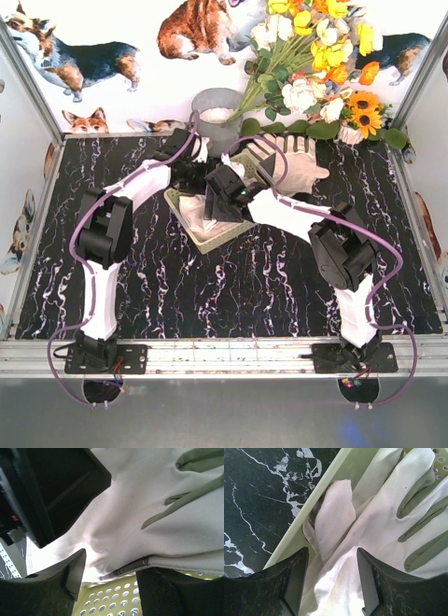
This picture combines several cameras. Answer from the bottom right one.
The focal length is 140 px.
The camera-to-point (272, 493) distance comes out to 6.2 inches.
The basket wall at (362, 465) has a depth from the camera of 6.6 inches.
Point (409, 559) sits 6.2 inches from the camera.
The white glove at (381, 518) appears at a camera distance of 5.7 inches.
